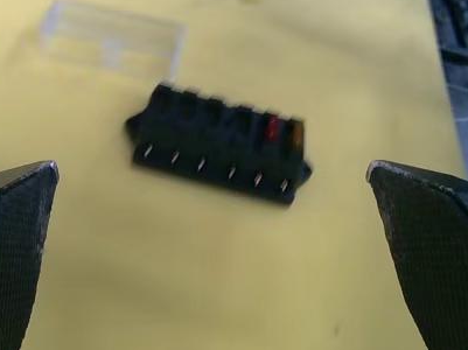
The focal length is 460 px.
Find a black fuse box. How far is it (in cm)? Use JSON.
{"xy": [238, 147], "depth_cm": 23.4}
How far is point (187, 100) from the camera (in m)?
0.248
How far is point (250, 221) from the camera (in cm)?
24.5
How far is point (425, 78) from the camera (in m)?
0.352
